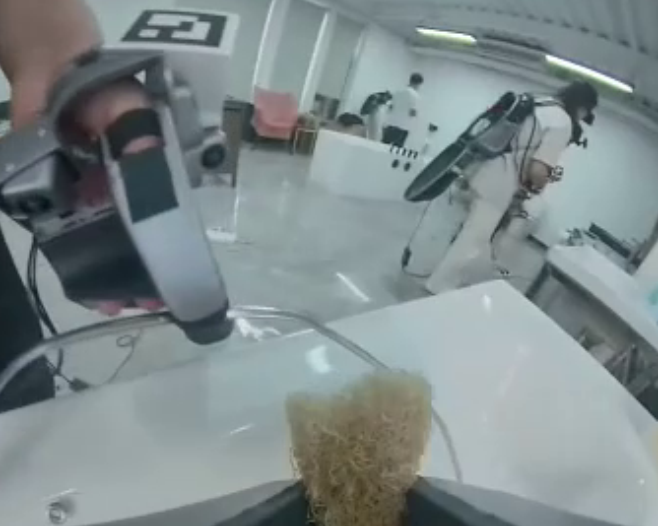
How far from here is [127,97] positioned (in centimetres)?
12.9

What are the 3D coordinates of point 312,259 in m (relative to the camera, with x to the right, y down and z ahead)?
(-0.124, -0.031, 2.223)

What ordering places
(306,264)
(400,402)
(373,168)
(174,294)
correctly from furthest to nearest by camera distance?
(373,168) → (306,264) → (174,294) → (400,402)

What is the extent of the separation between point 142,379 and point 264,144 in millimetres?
4819

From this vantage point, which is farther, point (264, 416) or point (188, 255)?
point (264, 416)

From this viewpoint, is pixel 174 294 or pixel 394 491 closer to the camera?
pixel 394 491

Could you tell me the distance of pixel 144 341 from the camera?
1.096 meters

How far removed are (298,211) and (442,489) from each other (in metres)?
2.836

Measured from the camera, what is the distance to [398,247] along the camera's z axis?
2735 millimetres

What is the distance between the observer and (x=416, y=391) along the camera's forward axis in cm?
8.7

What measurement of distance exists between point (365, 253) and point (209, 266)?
7.870ft

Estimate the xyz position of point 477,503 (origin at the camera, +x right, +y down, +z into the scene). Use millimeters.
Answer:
(43, 69, 62)

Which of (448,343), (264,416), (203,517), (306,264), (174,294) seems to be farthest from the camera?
(306,264)

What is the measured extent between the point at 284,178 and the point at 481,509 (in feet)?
12.017

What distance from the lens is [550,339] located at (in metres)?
0.286

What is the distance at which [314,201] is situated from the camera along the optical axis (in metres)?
3.129

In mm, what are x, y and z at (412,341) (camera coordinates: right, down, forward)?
(70, 64, 234)

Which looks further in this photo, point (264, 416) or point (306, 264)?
point (306, 264)

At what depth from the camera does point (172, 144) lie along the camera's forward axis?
0.124m

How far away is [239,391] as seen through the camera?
16.1cm

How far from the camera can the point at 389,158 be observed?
3409 millimetres

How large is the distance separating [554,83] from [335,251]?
174.03 inches

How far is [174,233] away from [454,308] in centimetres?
26.2
